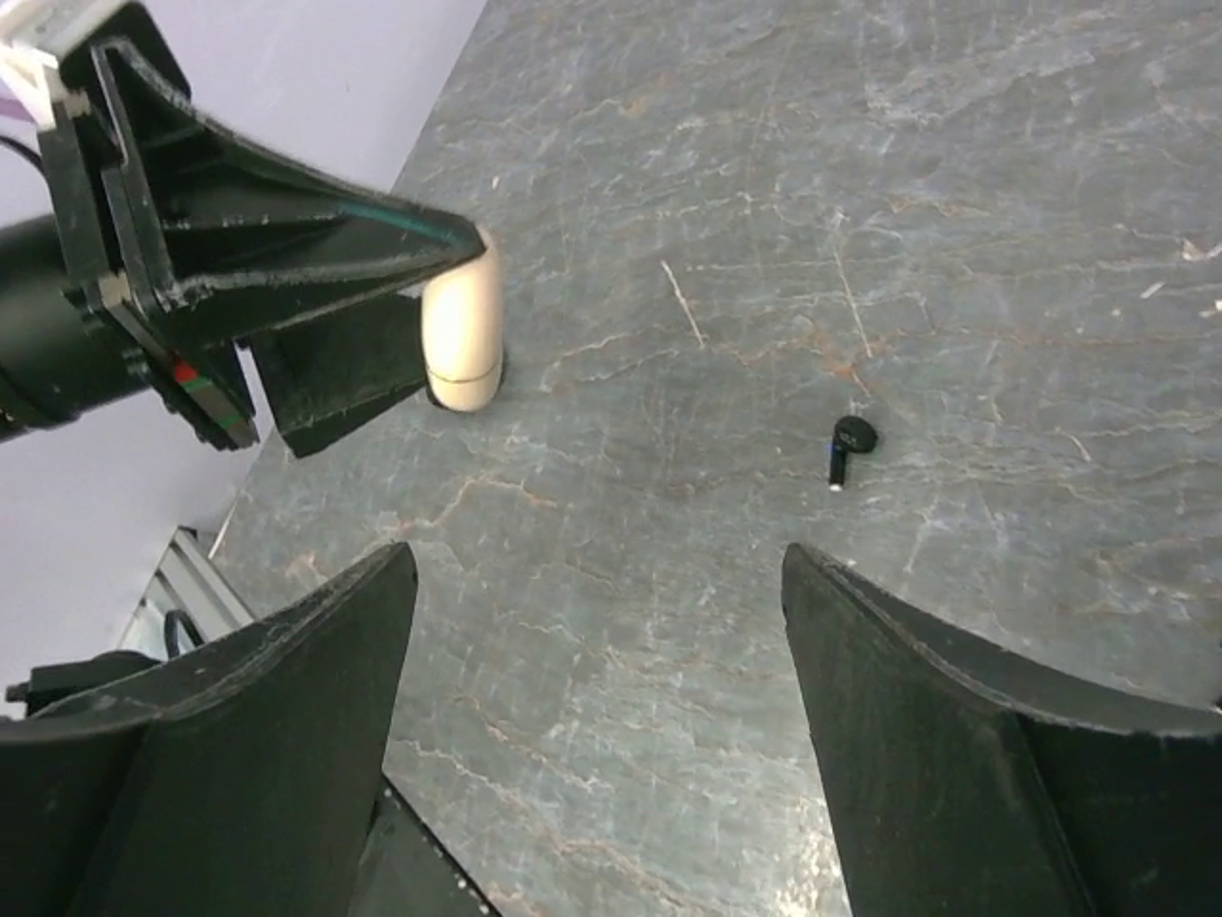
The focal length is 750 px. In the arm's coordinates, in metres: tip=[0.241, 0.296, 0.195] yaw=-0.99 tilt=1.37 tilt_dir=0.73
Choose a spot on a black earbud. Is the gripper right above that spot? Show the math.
Black earbud: at (854, 434)
Spot straight below the gripper: (886, 685)
Error right in the image ≈ 0.007 m (measured in the arm's xy plane; from this camera angle, the point appears left of the landing spot)
Error up in the image ≈ 0.100 m
Image right, in the arm's axes = (cos(yaw), sin(yaw)) = (cos(-0.99), sin(-0.99)) = (0.549, -0.836)
Image up, in the arm's axes = (-sin(yaw), cos(yaw)) = (0.836, 0.549)
Move = error right × image right + error up × image up = 0.007 × (0.549, -0.836) + 0.100 × (0.836, 0.549) = (0.087, 0.049) m
New position = tip + move = (0.241, 0.296) + (0.087, 0.049) = (0.328, 0.345) m
Distance to move = √(0.087² + 0.049²) = 0.100 m
Lined up (within 0.02 m)? 0.100 ≥ 0.02, so no
